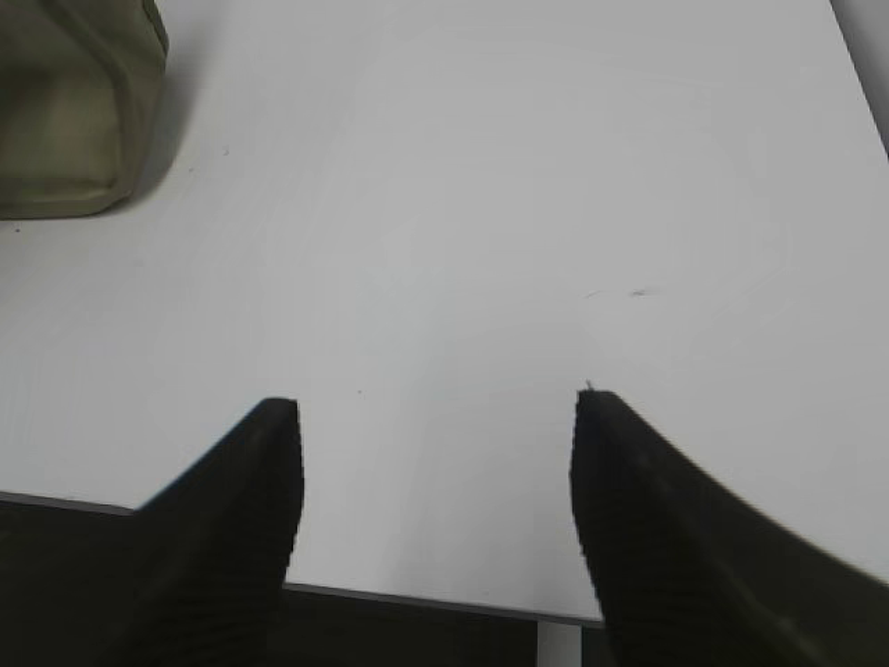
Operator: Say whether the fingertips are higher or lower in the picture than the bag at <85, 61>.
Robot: Lower
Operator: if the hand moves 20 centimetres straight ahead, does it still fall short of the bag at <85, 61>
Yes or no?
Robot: Yes
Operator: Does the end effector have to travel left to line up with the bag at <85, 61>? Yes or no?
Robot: Yes
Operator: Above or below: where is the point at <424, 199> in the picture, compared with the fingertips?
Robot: Above
